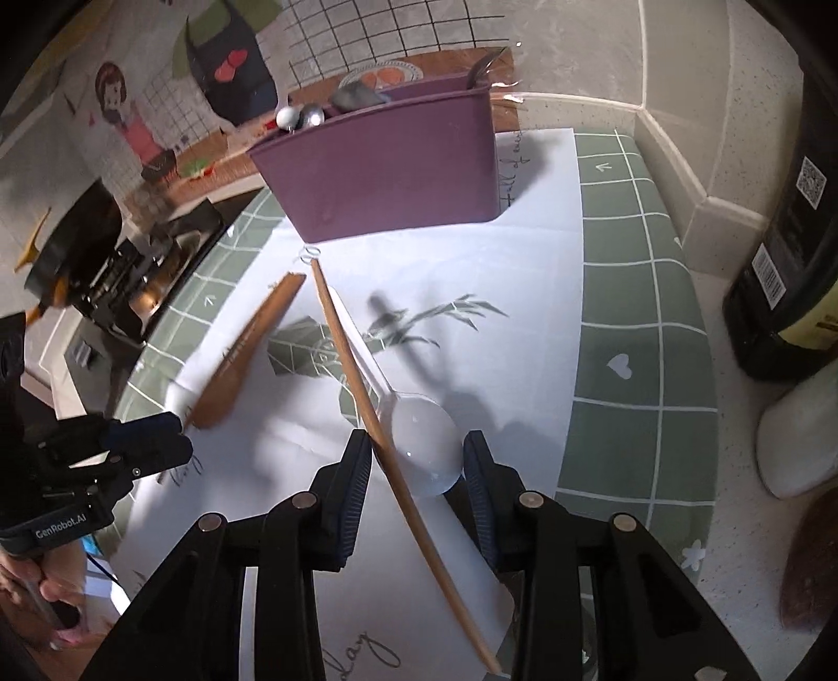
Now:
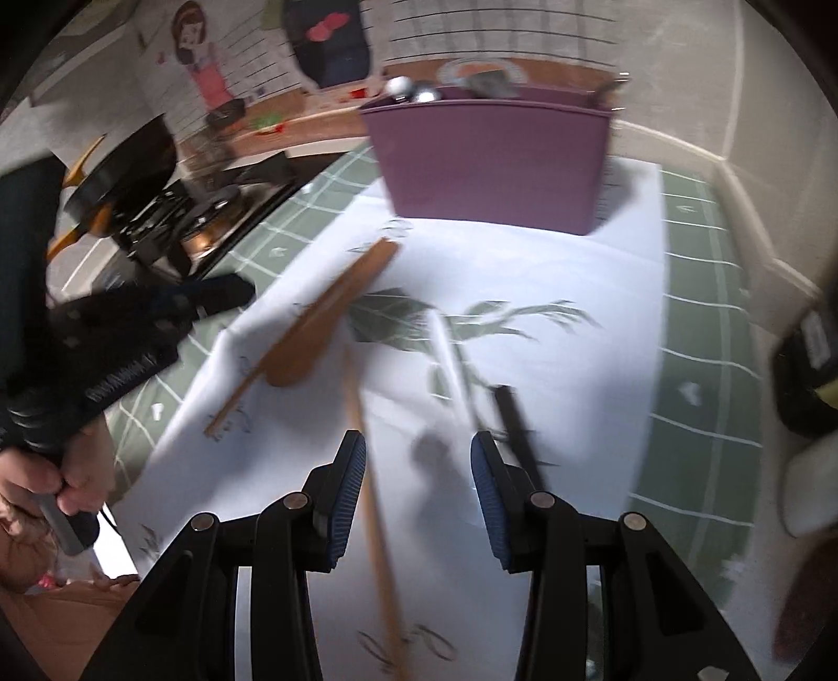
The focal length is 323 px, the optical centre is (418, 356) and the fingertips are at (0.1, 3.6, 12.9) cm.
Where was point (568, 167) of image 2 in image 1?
[454, 156]
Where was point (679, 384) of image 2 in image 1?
[608, 359]
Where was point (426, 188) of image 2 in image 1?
[327, 211]
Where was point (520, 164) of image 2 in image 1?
[404, 167]
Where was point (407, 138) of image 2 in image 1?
[293, 169]
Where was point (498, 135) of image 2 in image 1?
[374, 144]
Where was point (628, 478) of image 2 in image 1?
[556, 473]
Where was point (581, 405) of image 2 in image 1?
[497, 403]
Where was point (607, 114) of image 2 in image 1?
[480, 92]
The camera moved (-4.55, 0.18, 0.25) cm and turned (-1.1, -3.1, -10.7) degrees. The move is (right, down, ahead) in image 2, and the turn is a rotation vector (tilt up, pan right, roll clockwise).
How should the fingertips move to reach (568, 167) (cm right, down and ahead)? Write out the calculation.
In image 1: (454, 156)
Lens distortion: too large to triangulate
Estimated depth ≈ 17.5 cm
Right of the camera ≈ 10.2 cm
Down from the camera ≈ -12.8 cm
From the fingertips = (right, down, depth) - fingertips = (10.2, -12.8, 17.5) - (0.1, 3.6, 12.9) = (10.1, -16.4, 4.6) cm
Between the fingers? no
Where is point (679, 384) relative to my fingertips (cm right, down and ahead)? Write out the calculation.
In image 1: (608, 359)
Lens distortion: too large to triangulate
Estimated depth ≈ 14.3 cm
Right of the camera ≈ 15.4 cm
Down from the camera ≈ 1.7 cm
From the fingertips = (right, down, depth) - fingertips = (15.4, 1.7, 14.3) - (0.1, 3.6, 12.9) = (15.3, -1.9, 1.4) cm
Between the fingers? no
